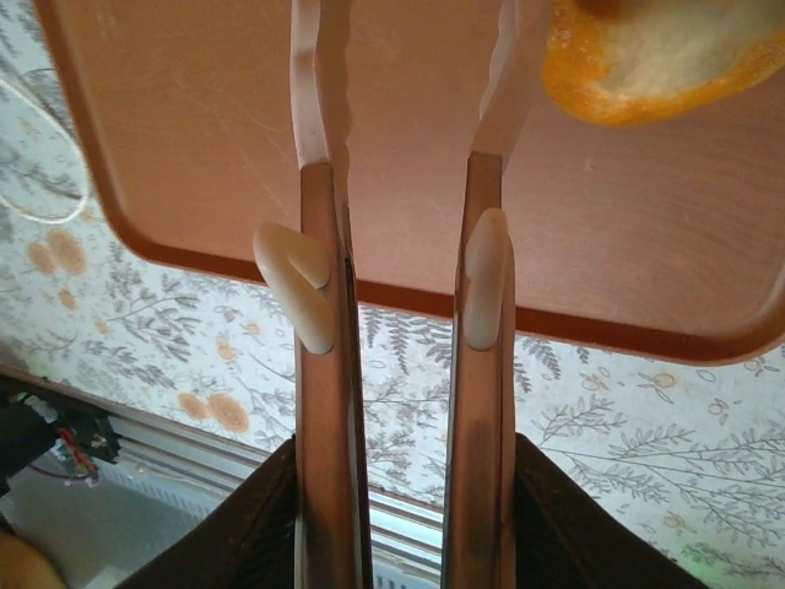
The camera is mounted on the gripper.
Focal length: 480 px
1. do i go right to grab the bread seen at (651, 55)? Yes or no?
Yes
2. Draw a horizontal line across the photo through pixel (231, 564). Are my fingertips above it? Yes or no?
Yes.
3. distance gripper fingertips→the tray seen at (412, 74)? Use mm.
Close to 167 mm.
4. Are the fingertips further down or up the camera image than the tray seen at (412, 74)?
In the camera image, the fingertips appear further down.
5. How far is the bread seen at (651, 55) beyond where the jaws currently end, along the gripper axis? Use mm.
Estimated 77 mm.
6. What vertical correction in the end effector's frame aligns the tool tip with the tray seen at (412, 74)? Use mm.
Move the gripper 66 mm up.
